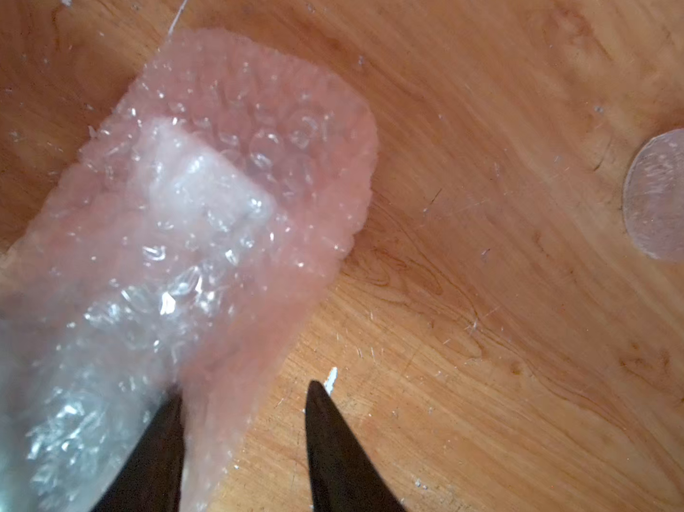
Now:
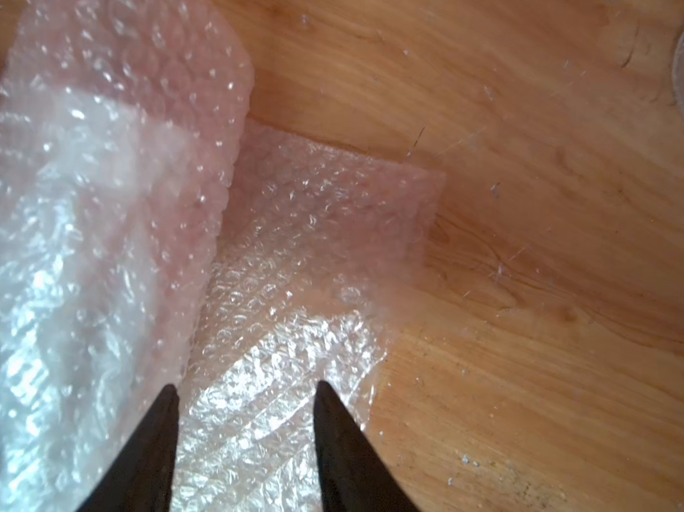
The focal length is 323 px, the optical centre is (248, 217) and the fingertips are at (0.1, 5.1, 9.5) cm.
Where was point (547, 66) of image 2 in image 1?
[543, 156]
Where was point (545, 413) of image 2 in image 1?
[483, 447]
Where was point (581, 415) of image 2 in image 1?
[508, 450]
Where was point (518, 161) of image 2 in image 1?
[506, 233]
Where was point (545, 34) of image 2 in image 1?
[547, 129]
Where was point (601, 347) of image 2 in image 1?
[533, 397]
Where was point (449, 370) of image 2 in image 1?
[419, 406]
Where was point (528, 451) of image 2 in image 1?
[465, 478]
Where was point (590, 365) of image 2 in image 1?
[523, 410]
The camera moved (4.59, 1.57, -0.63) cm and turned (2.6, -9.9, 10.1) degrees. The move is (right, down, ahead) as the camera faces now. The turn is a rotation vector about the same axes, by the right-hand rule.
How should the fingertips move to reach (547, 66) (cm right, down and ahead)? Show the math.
Match in image 1: (543, 156)
Lens distortion: small
Without the rotation = (543, 156) rotated by (-2.6, 9.9, -10.1) degrees = (642, 95)
Shift in x = 642 - 547 = 95 px
Pixels from centre = 642 - 248 = 394 px
Depth = (focal length * move right - pixels from centre * move ahead) / shift = (323 * 4.59 - 394 * (-0.63)) / 95 = (1482.57 - (-248.22)) / 95 = 1730.79 / 95 = 18.2 cm
Right of the camera ~ 17.0 cm
Down from the camera ~ -8.0 cm
From the fingertips = (right, down, depth) - fingertips = (17.0, -8.0, 18.2) - (0.1, 5.1, 9.5) = (16.9, -13.1, 8.7) cm
Between the fingers? no
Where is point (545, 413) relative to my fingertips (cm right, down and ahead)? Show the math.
Match in image 1: (483, 447)
Lens distortion: small
Without the rotation = (483, 447) rotated by (-2.6, 9.9, -10.1) degrees = (643, 454)
Shift in x = 643 - 545 = 98 px
Pixels from centre = 643 - 248 = 395 px
Depth = (focal length * move right - pixels from centre * move ahead) / shift = (323 * 4.59 - 395 * (-0.63)) / 98 = (1482.57 - (-248.85)) / 98 = 1731.42 / 98 = 17.7 cm
Right of the camera ~ 16.3 cm
Down from the camera ~ 10.1 cm
From the fingertips = (right, down, depth) - fingertips = (16.3, 10.1, 17.7) - (0.1, 5.1, 9.5) = (16.2, 5.0, 8.2) cm
Between the fingers? no
